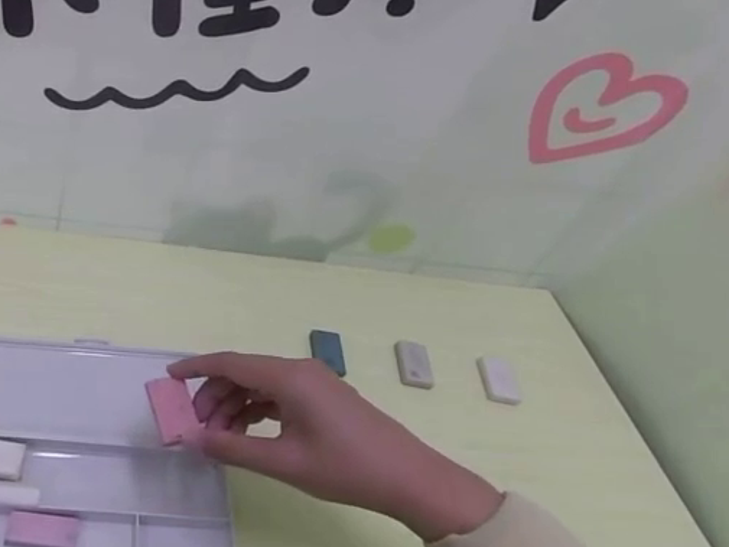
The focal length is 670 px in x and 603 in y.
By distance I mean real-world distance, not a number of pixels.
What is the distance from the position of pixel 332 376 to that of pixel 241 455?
0.071 m

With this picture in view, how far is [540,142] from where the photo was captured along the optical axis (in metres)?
0.606

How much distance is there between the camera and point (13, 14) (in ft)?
1.288

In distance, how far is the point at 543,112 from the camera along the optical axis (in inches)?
22.95

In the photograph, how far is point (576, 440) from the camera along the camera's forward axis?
0.637 m

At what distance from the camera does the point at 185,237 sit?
622 mm

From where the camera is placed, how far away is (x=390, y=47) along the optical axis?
1.659ft

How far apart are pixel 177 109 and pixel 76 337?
21.4cm

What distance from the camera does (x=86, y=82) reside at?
449 mm

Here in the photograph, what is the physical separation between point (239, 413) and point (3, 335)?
0.202 m

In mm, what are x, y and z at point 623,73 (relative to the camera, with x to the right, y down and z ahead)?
(187, -169, 572)

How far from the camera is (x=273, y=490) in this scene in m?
0.473

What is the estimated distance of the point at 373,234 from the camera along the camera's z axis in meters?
0.660

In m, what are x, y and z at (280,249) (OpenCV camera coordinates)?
(-0.077, -0.025, 0.657)

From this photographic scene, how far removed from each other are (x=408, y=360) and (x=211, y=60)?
0.325m

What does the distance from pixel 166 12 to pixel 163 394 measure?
0.277m

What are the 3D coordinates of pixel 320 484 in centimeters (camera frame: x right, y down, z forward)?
(-2.5, 12.1, 37.8)
